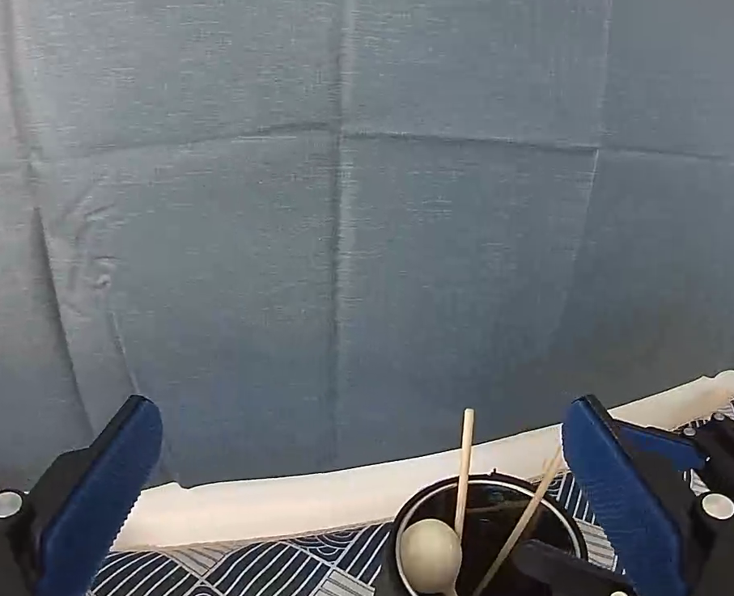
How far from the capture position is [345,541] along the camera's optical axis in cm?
38.8

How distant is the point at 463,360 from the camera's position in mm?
416

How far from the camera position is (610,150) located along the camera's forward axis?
352 millimetres

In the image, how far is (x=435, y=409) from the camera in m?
0.44

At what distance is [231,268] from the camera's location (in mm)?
316

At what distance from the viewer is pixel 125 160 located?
0.26m

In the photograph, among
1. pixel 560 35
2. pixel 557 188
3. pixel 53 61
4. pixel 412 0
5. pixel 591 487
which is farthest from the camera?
pixel 557 188

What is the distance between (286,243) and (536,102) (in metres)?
0.20

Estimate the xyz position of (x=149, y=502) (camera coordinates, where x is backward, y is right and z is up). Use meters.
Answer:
(-0.397, -0.196, -0.190)

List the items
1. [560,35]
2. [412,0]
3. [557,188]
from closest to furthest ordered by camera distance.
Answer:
[412,0] → [560,35] → [557,188]

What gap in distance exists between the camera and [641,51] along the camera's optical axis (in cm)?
31.8

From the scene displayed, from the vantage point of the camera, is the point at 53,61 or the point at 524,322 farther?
the point at 524,322

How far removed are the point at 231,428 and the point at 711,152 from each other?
51.1 cm

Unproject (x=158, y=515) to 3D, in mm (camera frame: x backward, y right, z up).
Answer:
(-387, -183, -197)

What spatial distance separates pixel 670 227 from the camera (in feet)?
1.36

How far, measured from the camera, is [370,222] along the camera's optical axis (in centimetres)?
32.6

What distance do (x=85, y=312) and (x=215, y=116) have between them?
0.16m

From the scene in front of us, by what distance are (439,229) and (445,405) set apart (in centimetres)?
17.6

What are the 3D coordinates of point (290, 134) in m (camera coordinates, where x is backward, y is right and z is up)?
(-0.283, -0.046, 0.097)

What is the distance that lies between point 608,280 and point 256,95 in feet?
1.12

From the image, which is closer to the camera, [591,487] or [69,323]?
[591,487]

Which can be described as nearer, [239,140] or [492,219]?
[239,140]

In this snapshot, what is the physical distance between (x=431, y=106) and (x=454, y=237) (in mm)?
96
